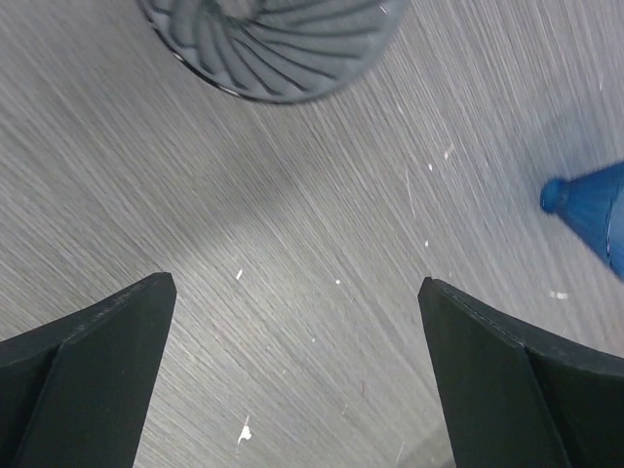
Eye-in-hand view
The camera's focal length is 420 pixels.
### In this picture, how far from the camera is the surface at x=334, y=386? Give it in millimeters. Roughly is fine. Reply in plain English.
315 mm or so.

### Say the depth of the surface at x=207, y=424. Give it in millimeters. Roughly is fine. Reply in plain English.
That's 285 mm.

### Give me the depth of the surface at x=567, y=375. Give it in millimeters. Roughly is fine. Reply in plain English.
Its depth is about 68 mm.

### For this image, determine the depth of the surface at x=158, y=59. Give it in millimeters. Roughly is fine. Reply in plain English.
Looks like 218 mm.

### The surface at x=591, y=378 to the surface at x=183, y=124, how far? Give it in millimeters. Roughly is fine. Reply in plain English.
That's roughly 218 mm.

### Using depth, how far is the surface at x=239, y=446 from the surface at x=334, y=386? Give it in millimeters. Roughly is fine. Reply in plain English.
Straight line: 81 mm.

